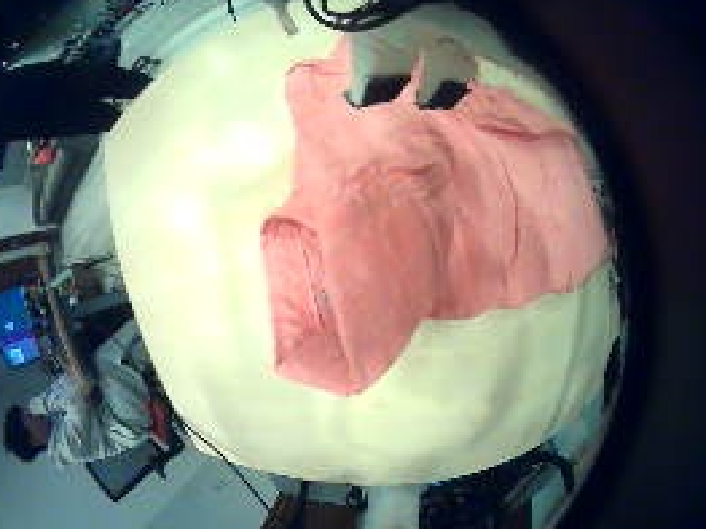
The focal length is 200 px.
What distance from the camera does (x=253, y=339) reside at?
0.659 feet

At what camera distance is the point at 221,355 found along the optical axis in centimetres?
20.5

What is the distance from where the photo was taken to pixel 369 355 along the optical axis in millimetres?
96

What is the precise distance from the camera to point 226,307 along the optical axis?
199mm

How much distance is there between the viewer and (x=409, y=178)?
0.378 ft

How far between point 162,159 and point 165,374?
37.5cm

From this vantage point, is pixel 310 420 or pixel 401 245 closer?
pixel 401 245

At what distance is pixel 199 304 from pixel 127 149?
1.070ft

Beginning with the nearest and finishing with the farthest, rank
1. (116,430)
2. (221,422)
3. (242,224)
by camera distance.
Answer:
1. (242,224)
2. (221,422)
3. (116,430)

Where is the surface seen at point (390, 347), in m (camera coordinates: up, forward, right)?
(-0.041, 0.102, 0.021)

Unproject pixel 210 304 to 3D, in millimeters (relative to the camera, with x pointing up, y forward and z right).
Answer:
(-45, 199, -170)

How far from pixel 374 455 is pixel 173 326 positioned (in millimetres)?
356

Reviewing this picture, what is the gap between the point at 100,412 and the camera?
0.23 m

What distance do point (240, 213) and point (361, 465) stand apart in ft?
1.24

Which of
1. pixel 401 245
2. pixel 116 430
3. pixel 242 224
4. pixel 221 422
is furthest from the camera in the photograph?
pixel 116 430

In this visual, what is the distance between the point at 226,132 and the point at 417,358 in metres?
0.32

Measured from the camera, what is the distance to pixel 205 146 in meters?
0.18

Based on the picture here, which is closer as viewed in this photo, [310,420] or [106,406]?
[310,420]

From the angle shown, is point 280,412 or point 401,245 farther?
point 280,412

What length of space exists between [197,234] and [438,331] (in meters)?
0.28

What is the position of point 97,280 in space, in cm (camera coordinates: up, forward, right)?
(0.3, 97.8, -262.4)

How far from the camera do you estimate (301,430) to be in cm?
21.1

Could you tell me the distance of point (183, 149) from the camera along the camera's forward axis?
18.3cm
